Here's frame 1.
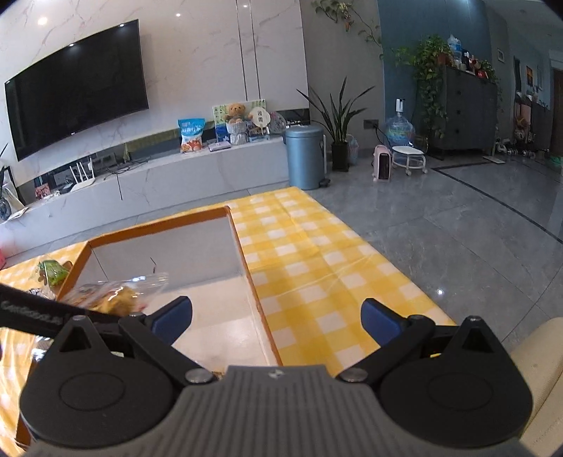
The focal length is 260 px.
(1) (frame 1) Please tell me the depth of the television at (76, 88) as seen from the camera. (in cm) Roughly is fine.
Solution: 116 centimetres.
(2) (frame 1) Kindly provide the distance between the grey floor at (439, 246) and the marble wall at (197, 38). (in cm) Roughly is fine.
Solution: 192 centimetres.
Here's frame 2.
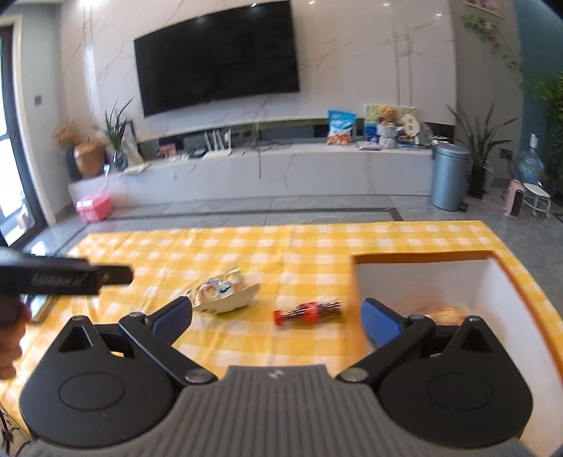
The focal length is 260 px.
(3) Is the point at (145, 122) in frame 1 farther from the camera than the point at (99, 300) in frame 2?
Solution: Yes.
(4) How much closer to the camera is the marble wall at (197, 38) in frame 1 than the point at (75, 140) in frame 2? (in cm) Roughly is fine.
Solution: 46 centimetres.
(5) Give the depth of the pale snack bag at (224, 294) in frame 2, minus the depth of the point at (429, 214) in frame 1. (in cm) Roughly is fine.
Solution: -89 centimetres.
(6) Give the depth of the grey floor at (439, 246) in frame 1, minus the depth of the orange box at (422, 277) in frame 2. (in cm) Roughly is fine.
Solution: 72 centimetres.
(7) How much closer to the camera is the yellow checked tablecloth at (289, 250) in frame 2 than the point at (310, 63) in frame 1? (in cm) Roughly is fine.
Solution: 116 centimetres.
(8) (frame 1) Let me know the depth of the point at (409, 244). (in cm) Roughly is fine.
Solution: 105 centimetres.
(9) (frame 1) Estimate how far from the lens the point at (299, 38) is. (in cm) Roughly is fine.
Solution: 154 centimetres.
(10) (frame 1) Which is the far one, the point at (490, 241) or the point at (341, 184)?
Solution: The point at (341, 184).
